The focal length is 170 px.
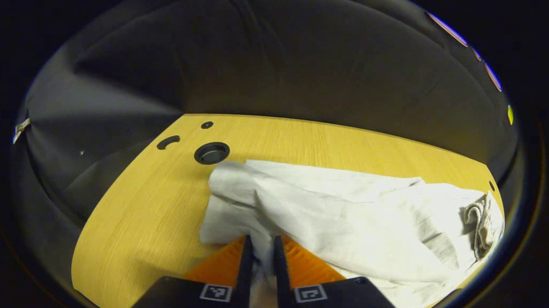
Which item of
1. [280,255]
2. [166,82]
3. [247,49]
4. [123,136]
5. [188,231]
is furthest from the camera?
[123,136]

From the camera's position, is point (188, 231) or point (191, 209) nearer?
point (188, 231)

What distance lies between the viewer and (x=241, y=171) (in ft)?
0.565

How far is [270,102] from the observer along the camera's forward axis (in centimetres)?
28.7

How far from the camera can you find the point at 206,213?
14.5cm

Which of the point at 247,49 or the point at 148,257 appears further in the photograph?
the point at 247,49

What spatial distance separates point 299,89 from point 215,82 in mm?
138

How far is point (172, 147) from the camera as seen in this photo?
240 millimetres

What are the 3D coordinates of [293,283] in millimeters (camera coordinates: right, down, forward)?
(11, 75, 63)

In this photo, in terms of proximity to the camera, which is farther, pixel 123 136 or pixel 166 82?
pixel 123 136

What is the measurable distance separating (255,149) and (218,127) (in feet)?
0.321

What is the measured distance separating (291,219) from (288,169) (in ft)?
0.251

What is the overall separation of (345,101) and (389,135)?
15.1cm

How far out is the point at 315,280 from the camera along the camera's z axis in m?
0.065

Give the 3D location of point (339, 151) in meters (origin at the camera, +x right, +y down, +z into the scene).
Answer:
(0.100, -0.005, 0.249)

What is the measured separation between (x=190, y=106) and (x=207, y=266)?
12.78 inches

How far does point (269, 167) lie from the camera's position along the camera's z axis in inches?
7.93

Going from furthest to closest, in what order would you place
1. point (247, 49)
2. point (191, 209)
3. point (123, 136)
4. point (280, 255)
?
point (123, 136) > point (247, 49) > point (191, 209) > point (280, 255)

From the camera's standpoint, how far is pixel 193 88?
26.0 cm

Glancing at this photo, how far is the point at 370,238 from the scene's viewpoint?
124mm

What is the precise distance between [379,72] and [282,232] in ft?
0.895

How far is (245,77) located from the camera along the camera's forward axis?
241mm

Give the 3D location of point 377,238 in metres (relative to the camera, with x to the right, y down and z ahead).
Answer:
(0.102, 0.090, 0.125)
